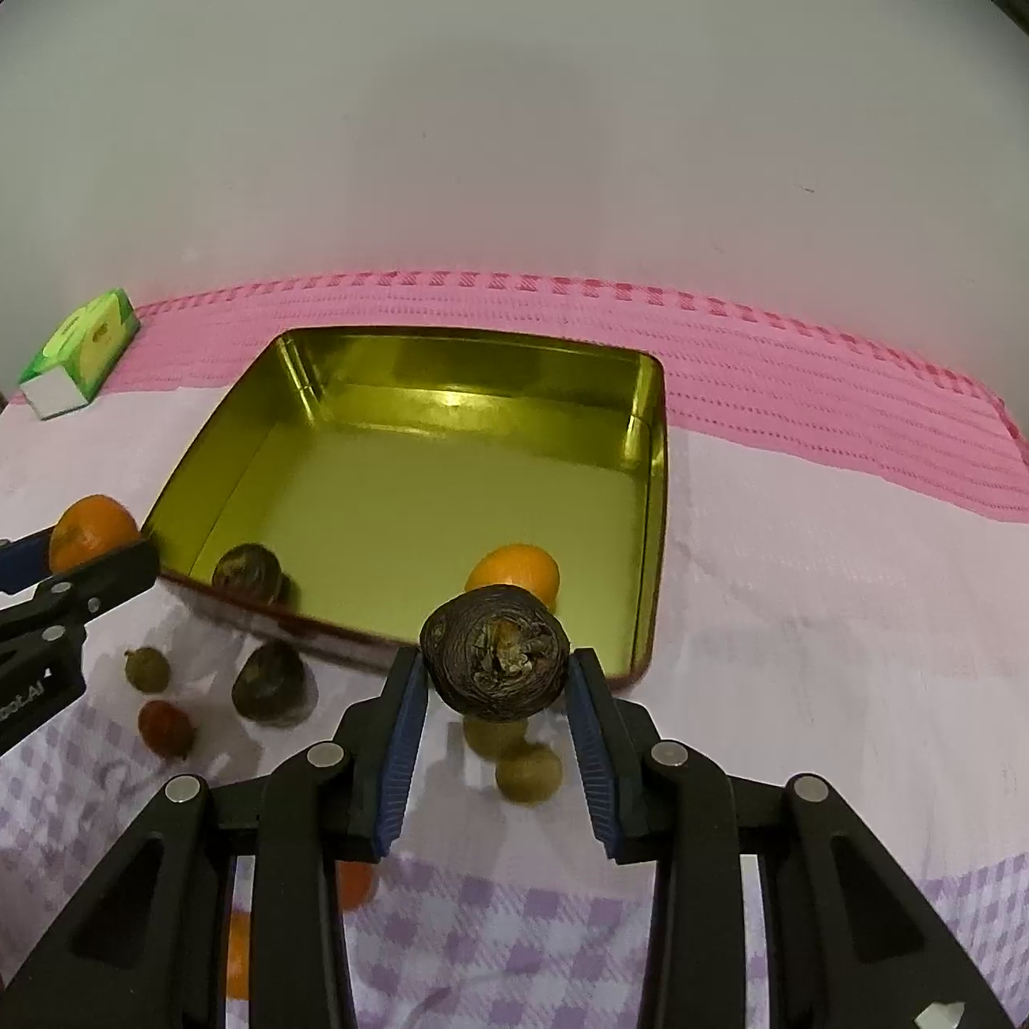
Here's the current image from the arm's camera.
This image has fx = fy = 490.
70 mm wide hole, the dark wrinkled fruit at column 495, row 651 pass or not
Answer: yes
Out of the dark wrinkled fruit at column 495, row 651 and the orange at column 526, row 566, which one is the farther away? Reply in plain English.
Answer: Comparing the orange at column 526, row 566 and the dark wrinkled fruit at column 495, row 651, the more distant object is the orange.
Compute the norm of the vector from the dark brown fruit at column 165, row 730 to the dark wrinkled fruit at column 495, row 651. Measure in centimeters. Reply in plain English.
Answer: The Euclidean distance from the dark brown fruit at column 165, row 730 to the dark wrinkled fruit at column 495, row 651 measures 17.1 cm.
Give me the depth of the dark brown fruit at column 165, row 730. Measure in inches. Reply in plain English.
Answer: Along the camera's viewing axis, the dark brown fruit at column 165, row 730 is 6.7 in out.
